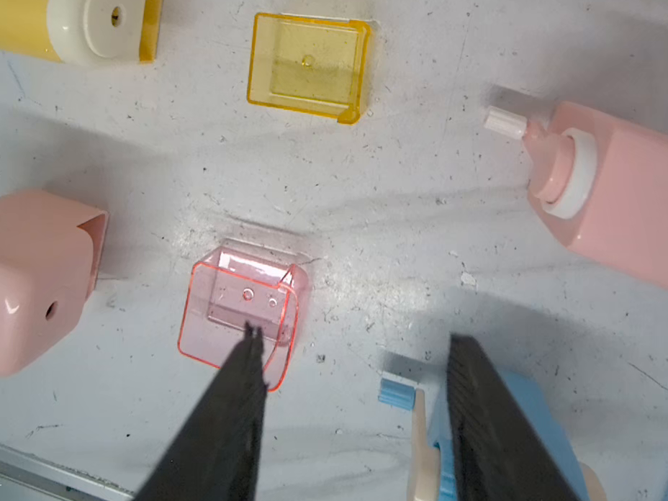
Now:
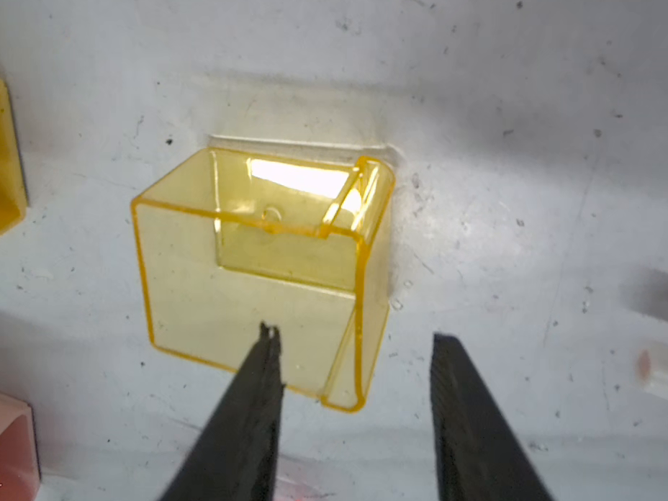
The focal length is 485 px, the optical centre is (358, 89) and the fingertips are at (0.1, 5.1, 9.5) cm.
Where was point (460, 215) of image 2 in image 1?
[406, 57]
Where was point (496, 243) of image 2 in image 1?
[422, 73]
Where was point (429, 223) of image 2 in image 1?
[390, 62]
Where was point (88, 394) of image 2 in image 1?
[157, 198]
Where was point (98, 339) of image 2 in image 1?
[177, 152]
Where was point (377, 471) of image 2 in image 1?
[348, 234]
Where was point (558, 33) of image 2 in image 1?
out of view
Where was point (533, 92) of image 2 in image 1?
out of view
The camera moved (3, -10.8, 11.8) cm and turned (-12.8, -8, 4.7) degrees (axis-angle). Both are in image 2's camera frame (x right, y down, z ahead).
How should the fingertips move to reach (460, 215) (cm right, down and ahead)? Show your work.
Same point in image 1: (406, 57)
Lens distortion: small
With the camera's turn undone = (406, 57) rotated by (12.8, 8, -4.7) degrees = (472, -65)
Parallax in y = -65 - 215 = -280 px
Pixels from centre = -65 - 89 = -154 px
Depth = (focal length * move down - pixels from centre * move ahead) / parallax = (485 * (-10.8) - (-154) * 11.8) / (-280) = (-5238 - (-1817.2)) / (-280) = -3420.8 / (-280) = 12.2 cm
Right of the camera ~ 2.6 cm
Down from the camera ~ 3.0 cm
Offset = (right, down, depth) - fingertips = (2.6, 3.0, 12.2) - (0.1, 5.1, 9.5) = (2.5, -2.1, 2.7) cm
Between the fingers? no
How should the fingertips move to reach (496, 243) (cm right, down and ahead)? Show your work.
Same point in image 1: (422, 73)
Lens distortion: small
With the camera's turn undone = (422, 73) rotated by (12.8, 8, -4.7) degrees = (490, -49)
Parallax in y = -49 - 243 = -292 px
Pixels from centre = -49 - 89 = -138 px
Depth = (focal length * move down - pixels from centre * move ahead) / parallax = (485 * (-10.8) - (-138) * 11.8) / (-292) = (-5238 - (-1628.4)) / (-292) = -3609.6 / (-292) = 12.4 cm
Right of the camera ~ 3.5 cm
Down from the camera ~ 3.7 cm
Offset = (right, down, depth) - fingertips = (3.5, 3.7, 12.4) - (0.1, 5.1, 9.5) = (3.4, -1.4, 2.9) cm
Between the fingers? no
